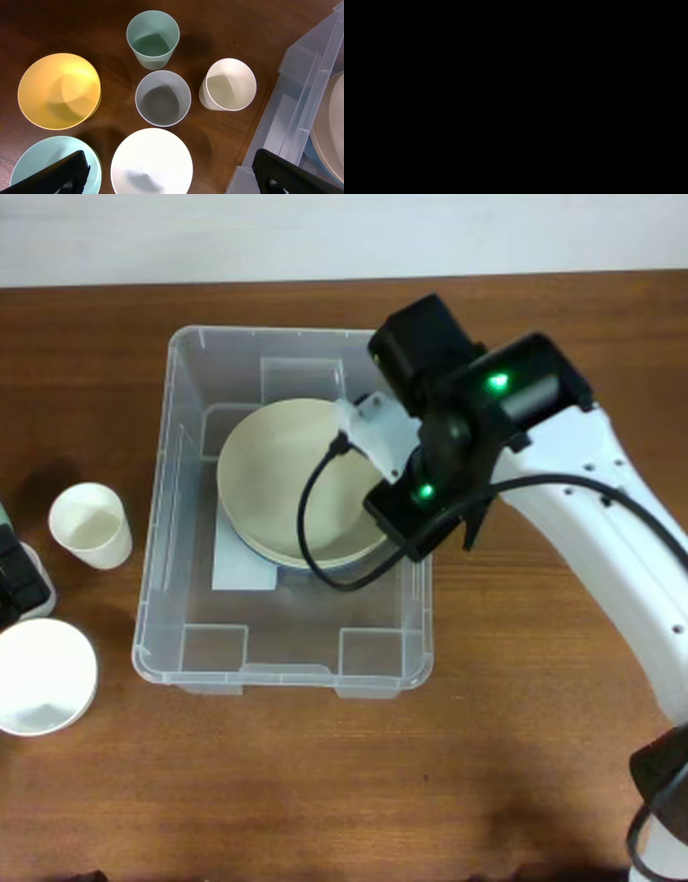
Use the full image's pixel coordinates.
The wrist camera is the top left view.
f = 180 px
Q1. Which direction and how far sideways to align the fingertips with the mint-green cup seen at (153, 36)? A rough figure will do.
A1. Left 3 centimetres

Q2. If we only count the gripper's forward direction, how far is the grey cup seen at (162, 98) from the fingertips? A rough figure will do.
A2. Around 21 centimetres

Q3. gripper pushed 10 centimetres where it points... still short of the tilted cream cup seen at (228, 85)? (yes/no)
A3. Yes

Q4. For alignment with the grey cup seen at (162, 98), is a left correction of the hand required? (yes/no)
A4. Yes

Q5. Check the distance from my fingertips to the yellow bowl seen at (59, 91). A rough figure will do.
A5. Around 29 centimetres

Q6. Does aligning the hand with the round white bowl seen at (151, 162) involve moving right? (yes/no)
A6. No

